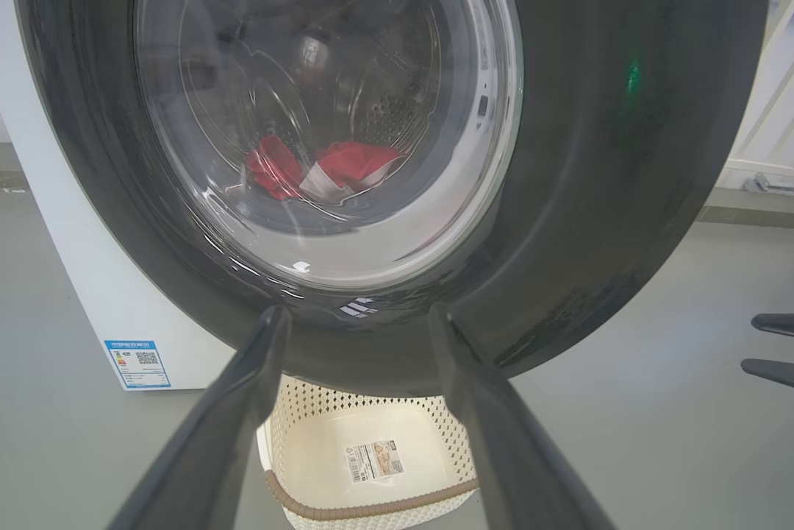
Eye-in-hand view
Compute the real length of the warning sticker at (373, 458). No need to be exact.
7 centimeters
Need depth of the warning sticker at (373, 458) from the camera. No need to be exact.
51 centimeters
